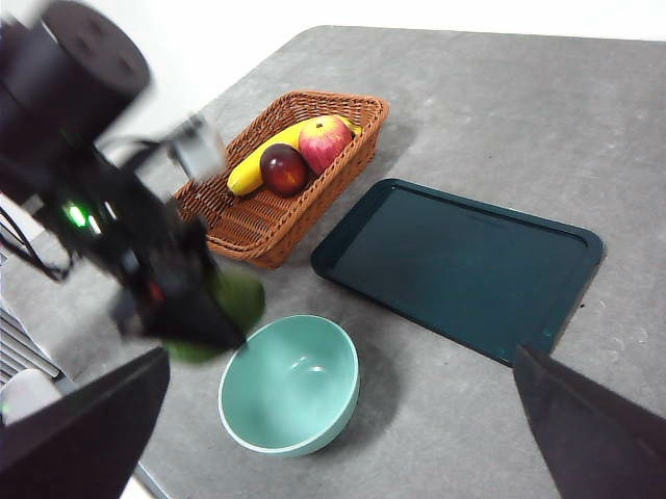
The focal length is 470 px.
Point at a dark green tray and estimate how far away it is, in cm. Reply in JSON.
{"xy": [489, 276], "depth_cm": 46.1}
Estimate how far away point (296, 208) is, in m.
0.521
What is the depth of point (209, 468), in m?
0.413
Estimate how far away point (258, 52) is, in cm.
117.7
